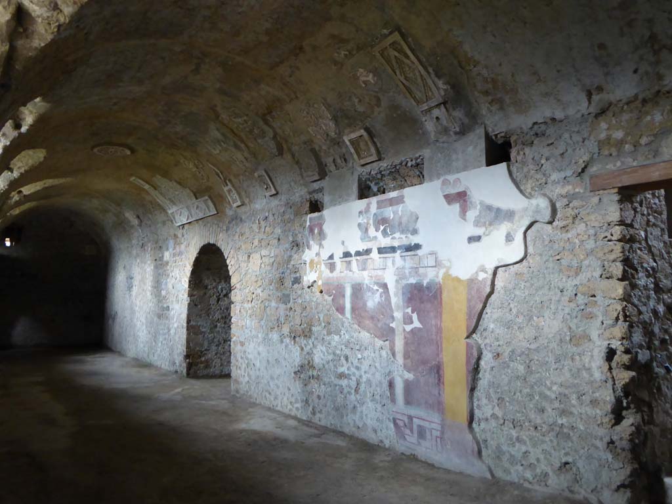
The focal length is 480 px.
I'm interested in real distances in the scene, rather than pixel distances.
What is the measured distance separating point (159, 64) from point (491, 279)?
3594mm

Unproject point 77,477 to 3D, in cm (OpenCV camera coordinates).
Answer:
(-201, 175, 370)

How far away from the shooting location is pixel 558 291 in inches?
129

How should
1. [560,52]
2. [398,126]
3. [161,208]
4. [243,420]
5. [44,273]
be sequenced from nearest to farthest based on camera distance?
[560,52], [398,126], [243,420], [161,208], [44,273]

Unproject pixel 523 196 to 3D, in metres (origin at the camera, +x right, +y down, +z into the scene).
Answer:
(1.37, -0.40, 3.47)

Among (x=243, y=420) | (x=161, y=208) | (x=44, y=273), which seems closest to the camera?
(x=243, y=420)

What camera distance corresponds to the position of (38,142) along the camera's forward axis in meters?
5.64

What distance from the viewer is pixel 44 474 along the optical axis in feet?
12.3

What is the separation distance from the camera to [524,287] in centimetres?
344

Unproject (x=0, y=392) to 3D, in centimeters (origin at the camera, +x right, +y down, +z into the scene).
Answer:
(-492, 205, 697)

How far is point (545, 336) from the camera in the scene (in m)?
3.31

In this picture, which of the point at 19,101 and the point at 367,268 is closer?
the point at 19,101

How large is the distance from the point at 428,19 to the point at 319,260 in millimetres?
2681

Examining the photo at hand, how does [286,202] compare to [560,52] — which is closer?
[560,52]

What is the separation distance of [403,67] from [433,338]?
2.23 meters

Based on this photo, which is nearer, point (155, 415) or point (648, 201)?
point (648, 201)

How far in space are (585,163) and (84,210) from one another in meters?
12.1

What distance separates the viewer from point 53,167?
24.1ft

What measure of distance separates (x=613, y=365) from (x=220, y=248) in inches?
218

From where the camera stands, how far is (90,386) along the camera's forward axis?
7.39 metres

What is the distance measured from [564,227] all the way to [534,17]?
1.38 m

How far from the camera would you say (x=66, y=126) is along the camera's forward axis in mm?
5594

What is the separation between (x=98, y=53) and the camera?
154 inches
